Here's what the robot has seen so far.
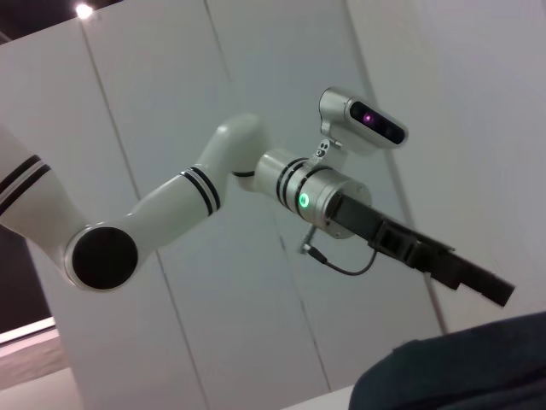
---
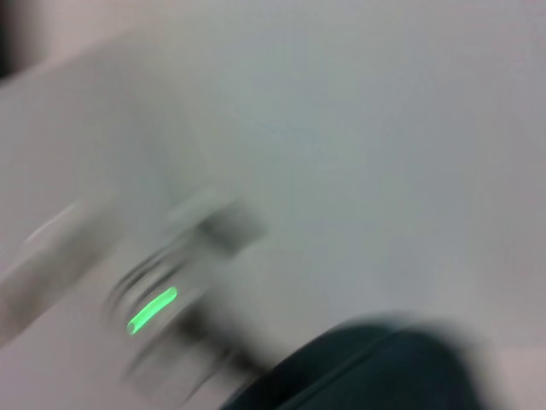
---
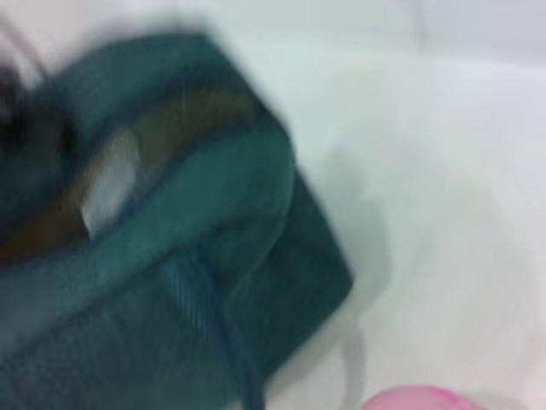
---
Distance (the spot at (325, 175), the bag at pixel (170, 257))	22 centimetres
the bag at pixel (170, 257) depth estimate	23 centimetres
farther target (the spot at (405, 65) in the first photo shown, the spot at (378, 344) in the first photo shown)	The spot at (378, 344) in the first photo shown
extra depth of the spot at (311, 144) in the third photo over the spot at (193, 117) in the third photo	20 centimetres
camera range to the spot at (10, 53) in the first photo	160 centimetres
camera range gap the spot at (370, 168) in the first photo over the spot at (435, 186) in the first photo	28 centimetres
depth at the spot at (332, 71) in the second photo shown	49 centimetres
